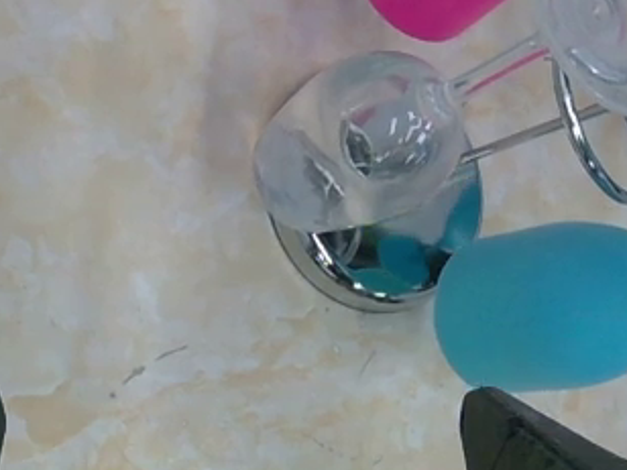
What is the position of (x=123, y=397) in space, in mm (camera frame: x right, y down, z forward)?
(-94, 80, 381)

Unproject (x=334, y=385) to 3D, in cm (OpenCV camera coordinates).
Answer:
(1.2, 8.5, 44.7)

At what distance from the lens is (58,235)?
0.38 m

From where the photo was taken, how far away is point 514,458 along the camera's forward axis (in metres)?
0.12

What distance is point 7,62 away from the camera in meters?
0.38

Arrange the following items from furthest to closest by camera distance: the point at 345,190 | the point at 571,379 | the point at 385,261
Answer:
the point at 385,261
the point at 571,379
the point at 345,190

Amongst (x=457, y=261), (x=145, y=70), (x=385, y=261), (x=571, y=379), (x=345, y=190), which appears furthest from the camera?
(x=385, y=261)

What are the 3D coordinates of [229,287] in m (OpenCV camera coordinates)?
(-0.046, 0.029, 0.424)

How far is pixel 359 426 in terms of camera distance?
1.475ft

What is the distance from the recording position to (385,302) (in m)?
0.46

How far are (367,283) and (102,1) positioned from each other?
20.9 cm

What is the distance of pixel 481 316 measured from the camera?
1.210 feet

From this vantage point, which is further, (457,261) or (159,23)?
(159,23)

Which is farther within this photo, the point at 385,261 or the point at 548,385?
the point at 385,261

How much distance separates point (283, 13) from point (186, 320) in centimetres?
19.4

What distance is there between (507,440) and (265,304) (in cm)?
31.2

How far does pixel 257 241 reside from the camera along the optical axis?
43.9cm

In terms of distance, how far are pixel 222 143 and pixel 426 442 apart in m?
0.21

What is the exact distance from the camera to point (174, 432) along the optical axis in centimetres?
39.1

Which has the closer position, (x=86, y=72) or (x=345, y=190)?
(x=345, y=190)

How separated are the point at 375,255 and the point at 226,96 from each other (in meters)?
0.12

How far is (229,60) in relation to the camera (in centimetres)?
45.3

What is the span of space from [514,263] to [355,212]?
0.08 metres
